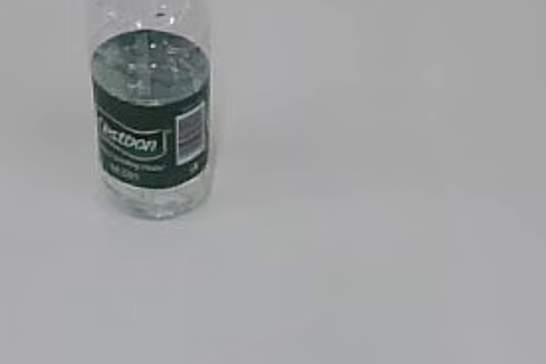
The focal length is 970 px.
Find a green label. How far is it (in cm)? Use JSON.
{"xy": [151, 148], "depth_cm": 46.9}
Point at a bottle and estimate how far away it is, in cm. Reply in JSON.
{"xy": [147, 10], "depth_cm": 43.1}
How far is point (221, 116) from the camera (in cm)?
58.0
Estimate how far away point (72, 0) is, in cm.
64.0
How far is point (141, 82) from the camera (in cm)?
44.6
